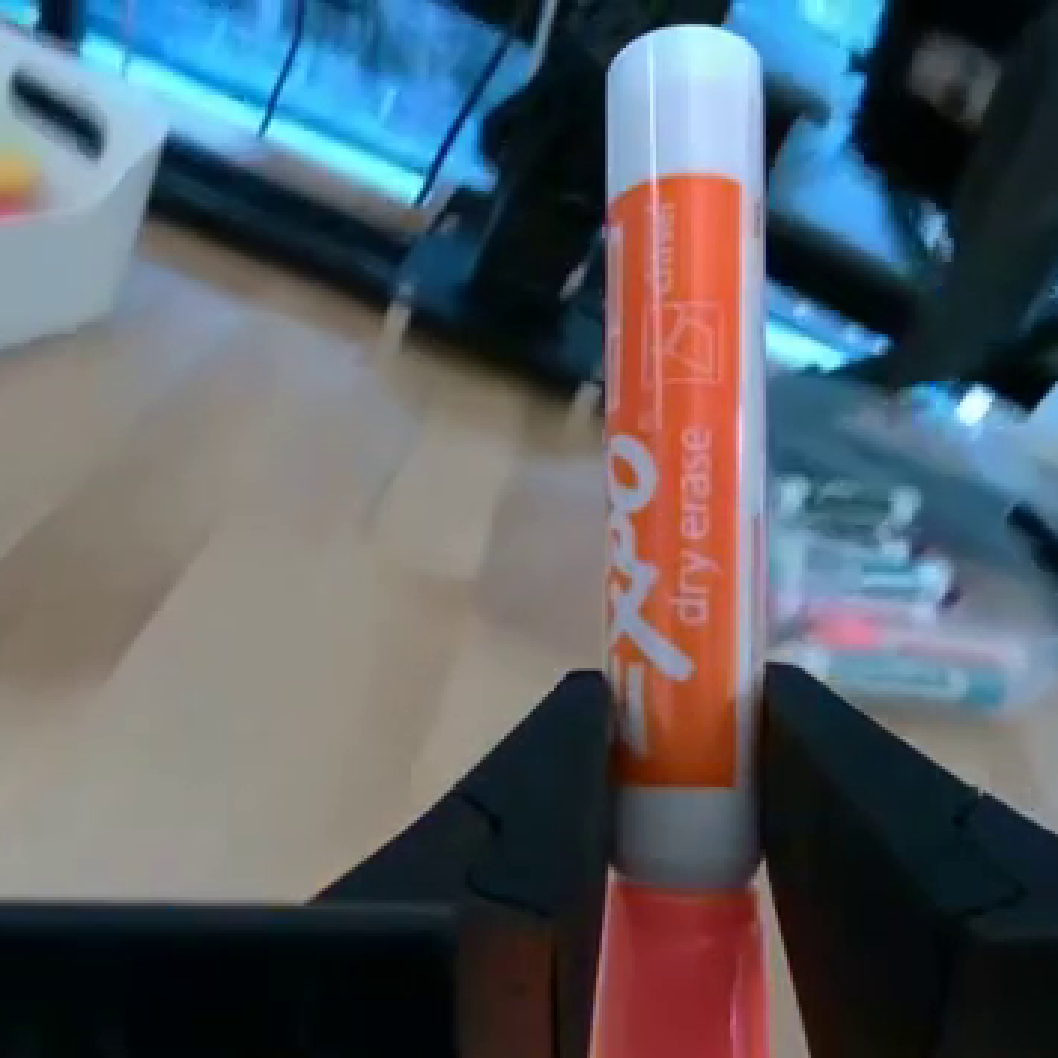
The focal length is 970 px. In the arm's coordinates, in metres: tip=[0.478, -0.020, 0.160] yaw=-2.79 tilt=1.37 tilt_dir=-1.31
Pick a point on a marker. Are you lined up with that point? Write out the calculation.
Marker: at (683, 75)
Spot straight below the gripper: (652, 714)
Gap right in the picture ≈ -0.023 m, ignoring height (the point only appears right of the landing spot because of the viewpoint)
Gap up in the picture ≈ 0.031 m
Picture right, in the arm's axes = (cos(yaw), sin(yaw)) = (cos(-2.79), sin(-2.79)) = (-0.939, -0.344)
Picture up, in the arm's axes = (-sin(yaw), cos(yaw)) = (0.344, -0.939)
Move = gap right × picture right + gap up × picture up = -0.023 × (-0.939, -0.344) + 0.031 × (0.344, -0.939) = (0.032, -0.021) m
Target = tip + move = (0.478, -0.020) + (0.032, -0.021) = (0.510, -0.041) m
Length of the move = √(0.032² + (-0.021)²) = 0.038 m
Lined up (within 0.02 m)? 0.038 ≥ 0.02, so no
